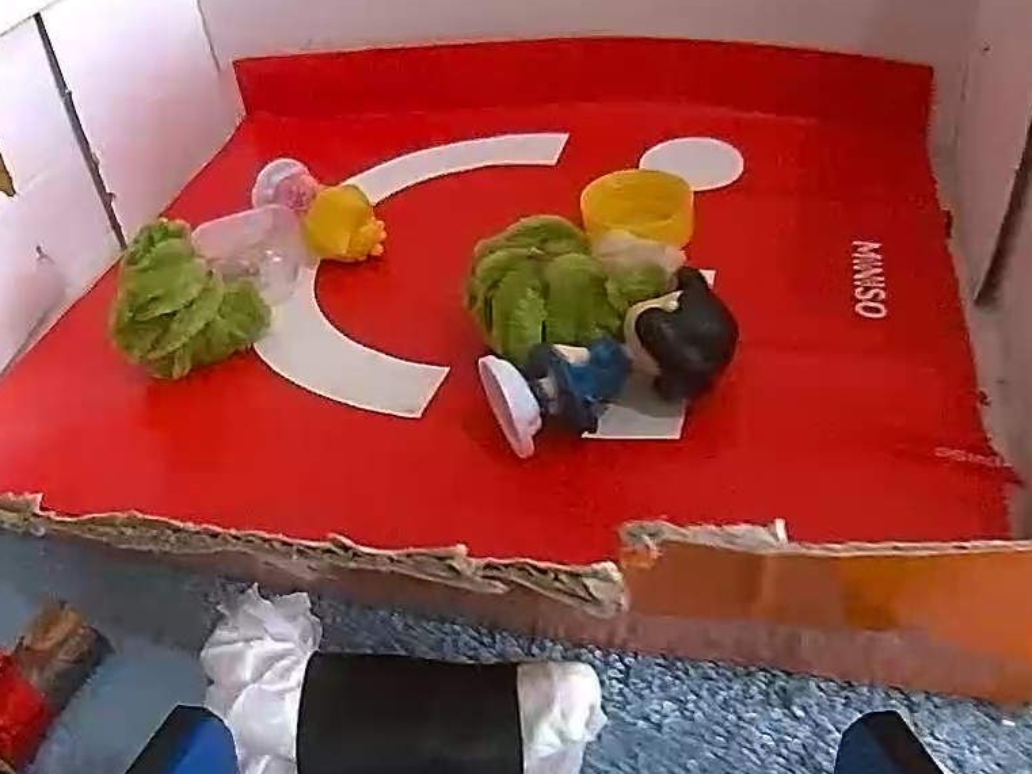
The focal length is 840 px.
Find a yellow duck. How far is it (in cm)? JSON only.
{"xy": [345, 229], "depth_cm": 21.5}
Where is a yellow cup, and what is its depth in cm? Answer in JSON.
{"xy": [646, 205], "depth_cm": 21.3}
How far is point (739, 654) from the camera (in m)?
0.131
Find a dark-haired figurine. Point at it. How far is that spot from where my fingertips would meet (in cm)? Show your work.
Where the fingertips would meet: at (537, 722), depth ≈ 12.9 cm
Dark-haired figurine: at (676, 339), depth ≈ 15.7 cm
Forward = object depth - fingertip depth = 15.7 - 12.9 = 2.8 cm
Right of the fingertips ≈ 2.7 cm
Down from the fingertips ≈ -6.6 cm
Straight-line distance = sqrt(forward^2 + right^2 + down^2) = sqrt(2.8^2 + 2.7^2 + (-6.6)^2) = 7.7 cm
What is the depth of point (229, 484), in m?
0.172
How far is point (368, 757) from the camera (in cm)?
11.6
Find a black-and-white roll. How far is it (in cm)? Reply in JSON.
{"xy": [398, 755], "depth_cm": 11.6}
